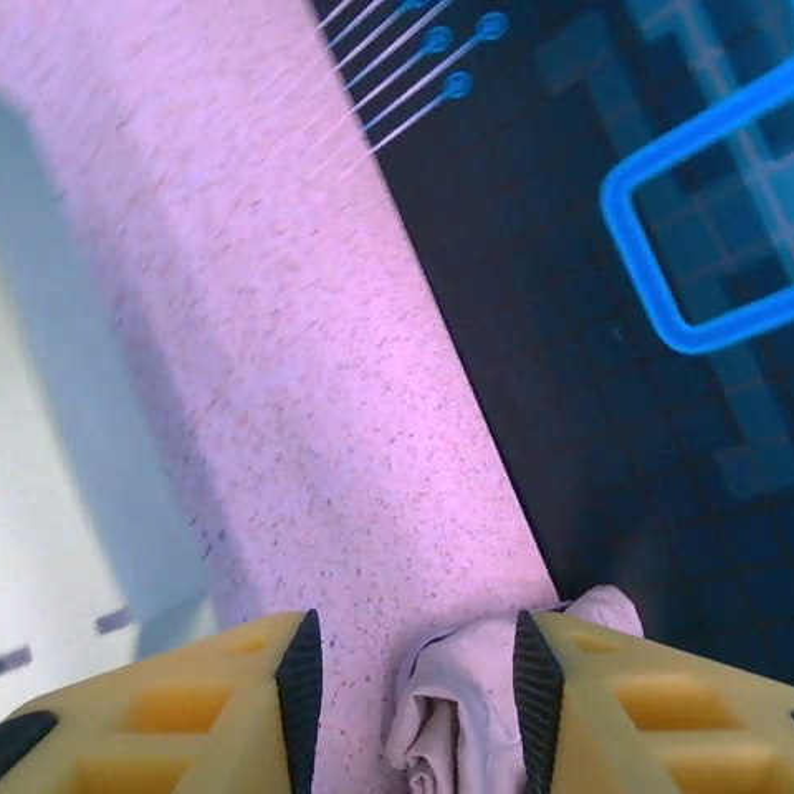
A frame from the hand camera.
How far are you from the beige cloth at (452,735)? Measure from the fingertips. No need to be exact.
Roughly 23 cm.
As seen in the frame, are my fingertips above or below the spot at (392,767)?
Above.
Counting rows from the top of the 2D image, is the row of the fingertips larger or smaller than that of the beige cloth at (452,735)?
Smaller.
